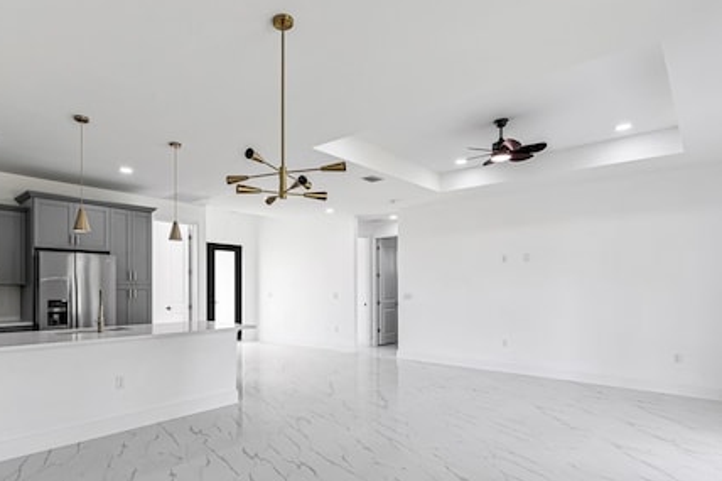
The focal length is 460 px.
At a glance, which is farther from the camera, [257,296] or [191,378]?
[257,296]

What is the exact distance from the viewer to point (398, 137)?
5.41 m

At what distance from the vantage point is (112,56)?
115 inches

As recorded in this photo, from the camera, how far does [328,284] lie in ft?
31.7

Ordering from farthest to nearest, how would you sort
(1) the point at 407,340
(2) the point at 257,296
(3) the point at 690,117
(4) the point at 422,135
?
(2) the point at 257,296 > (1) the point at 407,340 > (4) the point at 422,135 > (3) the point at 690,117

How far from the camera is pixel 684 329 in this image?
19.2 feet

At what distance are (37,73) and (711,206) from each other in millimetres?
6781

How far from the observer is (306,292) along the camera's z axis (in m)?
9.97

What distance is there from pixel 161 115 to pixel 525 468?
13.1ft

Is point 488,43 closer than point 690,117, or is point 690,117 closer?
point 488,43

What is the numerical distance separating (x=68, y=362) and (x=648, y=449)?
4.71m

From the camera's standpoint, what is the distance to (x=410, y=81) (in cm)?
352

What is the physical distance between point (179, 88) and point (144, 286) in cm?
375

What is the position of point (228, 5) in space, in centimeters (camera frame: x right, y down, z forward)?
(-71, -121, 248)

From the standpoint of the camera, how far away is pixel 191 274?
763 centimetres

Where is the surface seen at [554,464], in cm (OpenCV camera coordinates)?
(137, 163, 339)

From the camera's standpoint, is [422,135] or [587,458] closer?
[587,458]

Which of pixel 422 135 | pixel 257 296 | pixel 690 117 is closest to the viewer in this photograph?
pixel 690 117

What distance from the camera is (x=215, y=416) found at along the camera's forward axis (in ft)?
13.9

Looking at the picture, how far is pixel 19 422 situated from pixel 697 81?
541 centimetres

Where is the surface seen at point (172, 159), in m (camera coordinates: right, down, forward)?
(-2.15, -0.91, 5.11)

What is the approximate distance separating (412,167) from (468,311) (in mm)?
2569

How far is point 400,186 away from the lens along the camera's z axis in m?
6.68
